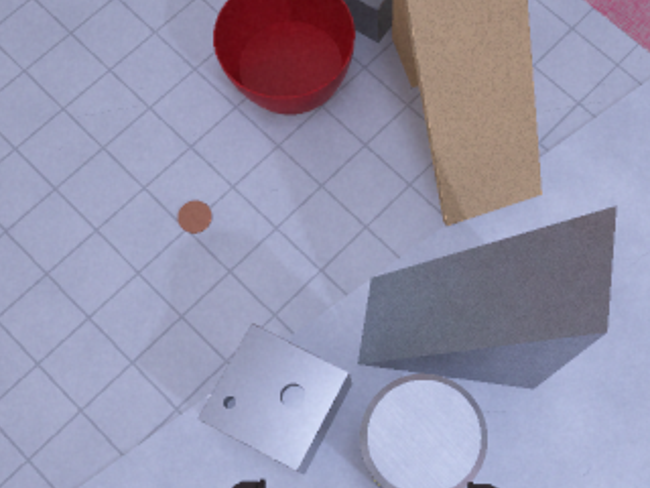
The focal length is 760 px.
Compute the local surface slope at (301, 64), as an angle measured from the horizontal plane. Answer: 0°.
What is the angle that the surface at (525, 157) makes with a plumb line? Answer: 37°.
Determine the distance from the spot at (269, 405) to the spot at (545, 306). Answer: 18 centimetres.
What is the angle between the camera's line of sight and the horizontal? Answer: 70°.
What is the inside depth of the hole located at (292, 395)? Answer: 1 centimetre.
